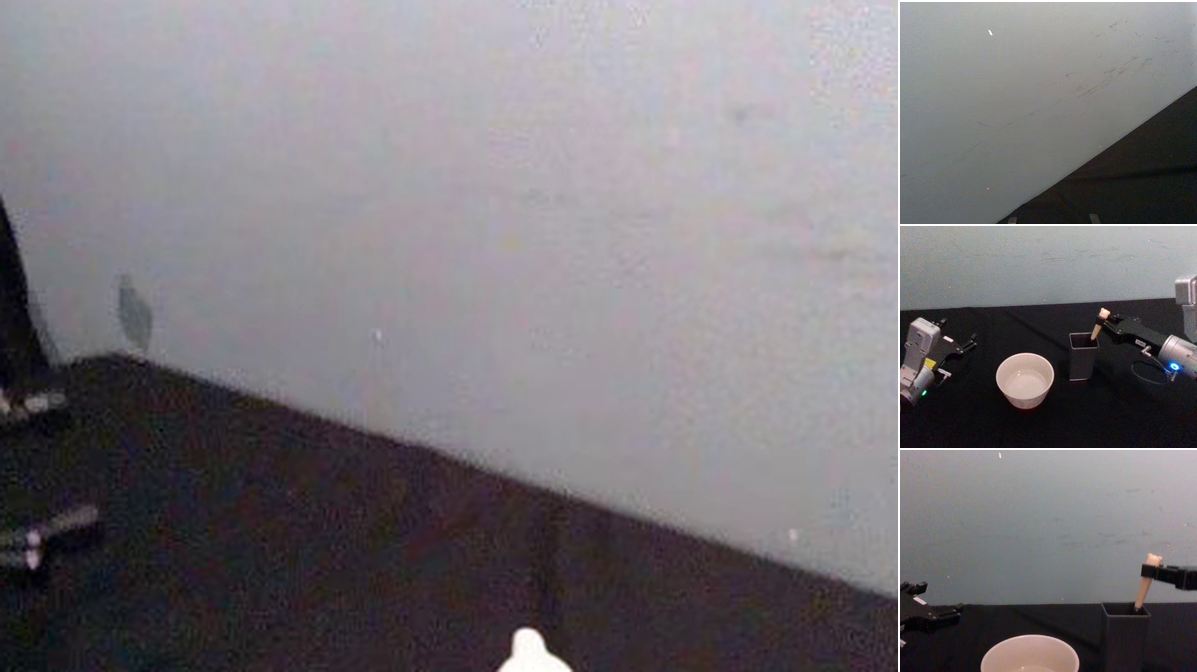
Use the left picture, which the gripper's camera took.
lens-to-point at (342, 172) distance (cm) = 61
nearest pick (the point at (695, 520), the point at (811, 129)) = point at (811, 129)
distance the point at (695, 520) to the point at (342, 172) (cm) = 29
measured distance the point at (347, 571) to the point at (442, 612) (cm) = 7
